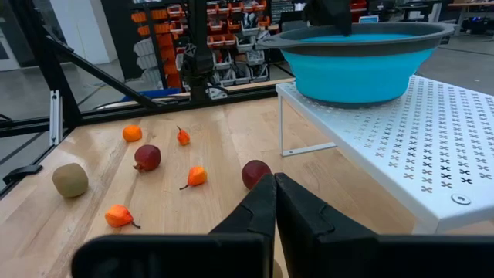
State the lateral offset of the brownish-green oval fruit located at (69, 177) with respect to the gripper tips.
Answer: left: 30.2 cm
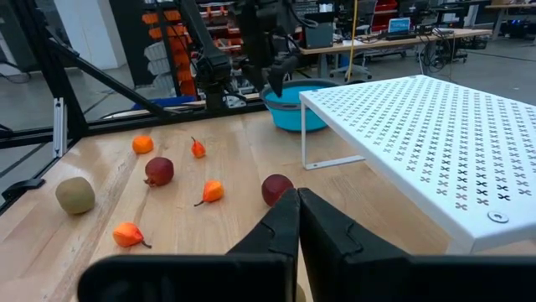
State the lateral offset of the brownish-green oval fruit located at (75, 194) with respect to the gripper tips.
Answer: left: 30.1 cm
